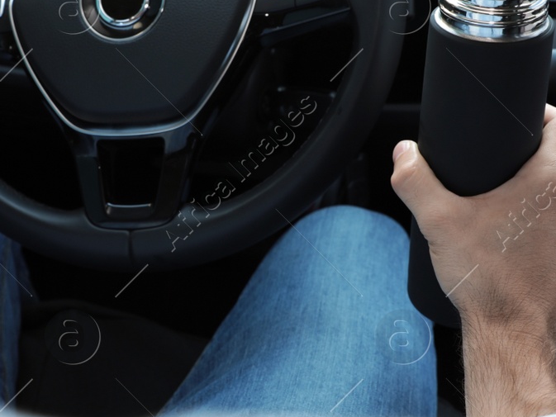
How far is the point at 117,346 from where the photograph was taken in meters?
1.26

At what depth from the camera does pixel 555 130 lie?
717mm

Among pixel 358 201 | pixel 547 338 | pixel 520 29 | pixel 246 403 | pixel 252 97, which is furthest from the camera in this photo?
pixel 358 201

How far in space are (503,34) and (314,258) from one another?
1.70ft

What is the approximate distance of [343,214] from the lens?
3.90 ft

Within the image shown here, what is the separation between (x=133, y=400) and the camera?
1.19 meters

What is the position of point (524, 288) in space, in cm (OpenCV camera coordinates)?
(18, 6, 73)

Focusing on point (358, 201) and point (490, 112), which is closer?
point (490, 112)

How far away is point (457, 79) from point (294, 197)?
1.06ft

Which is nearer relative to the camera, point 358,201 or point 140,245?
point 140,245

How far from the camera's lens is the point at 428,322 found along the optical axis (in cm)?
104

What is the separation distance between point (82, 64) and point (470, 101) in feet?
1.47

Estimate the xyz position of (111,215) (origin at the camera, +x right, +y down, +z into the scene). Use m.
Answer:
(-0.17, 0.01, 0.96)

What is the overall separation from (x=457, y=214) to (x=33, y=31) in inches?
19.5

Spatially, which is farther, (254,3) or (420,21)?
(420,21)

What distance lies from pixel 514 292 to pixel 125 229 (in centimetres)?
40

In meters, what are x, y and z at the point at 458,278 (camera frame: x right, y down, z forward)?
(0.14, 0.05, 0.73)

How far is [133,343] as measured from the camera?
4.15ft

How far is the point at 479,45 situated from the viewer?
24.1 inches

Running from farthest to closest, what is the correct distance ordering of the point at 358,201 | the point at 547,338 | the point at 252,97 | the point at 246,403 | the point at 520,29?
the point at 358,201 > the point at 252,97 > the point at 246,403 > the point at 547,338 > the point at 520,29

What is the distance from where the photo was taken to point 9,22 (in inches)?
39.0

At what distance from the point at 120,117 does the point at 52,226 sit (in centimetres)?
13

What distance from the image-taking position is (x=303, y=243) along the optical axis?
1.12m
